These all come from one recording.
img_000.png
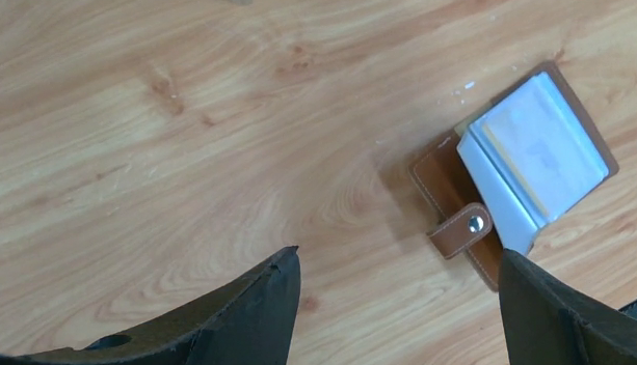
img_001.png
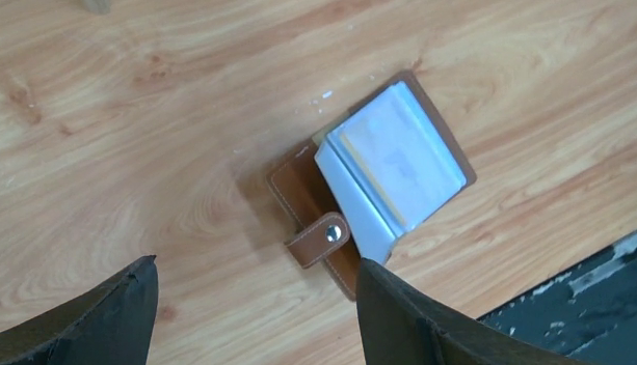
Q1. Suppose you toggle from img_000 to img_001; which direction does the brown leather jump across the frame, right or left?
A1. Left.

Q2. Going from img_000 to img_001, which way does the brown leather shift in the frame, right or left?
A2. Left.

